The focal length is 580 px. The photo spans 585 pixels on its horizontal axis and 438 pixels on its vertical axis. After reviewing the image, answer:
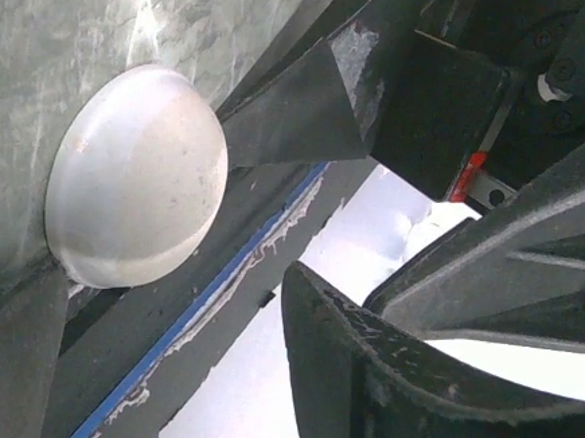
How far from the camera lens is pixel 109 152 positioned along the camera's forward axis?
133 mm

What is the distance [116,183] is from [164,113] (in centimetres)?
2.2

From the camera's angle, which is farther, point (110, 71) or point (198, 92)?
point (198, 92)

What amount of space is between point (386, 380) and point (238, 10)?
0.444ft

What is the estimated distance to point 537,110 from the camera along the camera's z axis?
20.1cm

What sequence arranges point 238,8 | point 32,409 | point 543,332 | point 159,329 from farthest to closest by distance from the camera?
point 159,329
point 238,8
point 543,332
point 32,409

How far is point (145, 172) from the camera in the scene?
0.139 metres

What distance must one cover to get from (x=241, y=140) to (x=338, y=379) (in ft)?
0.366

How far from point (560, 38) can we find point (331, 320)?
0.457 feet

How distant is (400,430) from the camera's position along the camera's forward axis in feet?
0.222

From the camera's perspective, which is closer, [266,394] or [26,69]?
[26,69]

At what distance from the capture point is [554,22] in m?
0.195

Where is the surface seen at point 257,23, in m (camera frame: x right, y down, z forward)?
(-0.012, -0.065, 0.192)

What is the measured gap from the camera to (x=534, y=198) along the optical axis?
134 mm

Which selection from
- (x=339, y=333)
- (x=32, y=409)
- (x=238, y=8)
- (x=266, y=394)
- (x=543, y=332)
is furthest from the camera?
(x=266, y=394)

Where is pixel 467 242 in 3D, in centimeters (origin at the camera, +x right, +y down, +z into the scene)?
(3.7, 0.5, 13.3)

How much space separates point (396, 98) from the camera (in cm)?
22.5

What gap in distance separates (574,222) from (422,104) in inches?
3.38

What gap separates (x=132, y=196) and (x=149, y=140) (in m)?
0.015

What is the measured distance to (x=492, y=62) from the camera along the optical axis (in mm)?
200

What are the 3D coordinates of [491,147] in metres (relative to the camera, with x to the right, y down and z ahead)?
(0.067, -0.025, 0.213)

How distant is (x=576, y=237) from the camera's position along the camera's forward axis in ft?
0.484

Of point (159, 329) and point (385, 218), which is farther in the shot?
point (385, 218)
